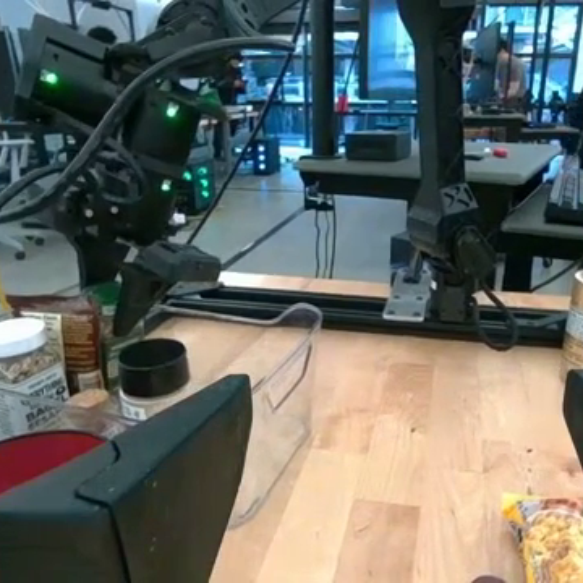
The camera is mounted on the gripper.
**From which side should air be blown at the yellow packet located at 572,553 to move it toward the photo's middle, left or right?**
Right

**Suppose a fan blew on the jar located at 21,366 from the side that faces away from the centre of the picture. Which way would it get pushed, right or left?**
Right

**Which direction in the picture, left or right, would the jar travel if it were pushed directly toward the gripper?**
Right

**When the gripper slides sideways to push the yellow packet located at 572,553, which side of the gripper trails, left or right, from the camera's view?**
Left

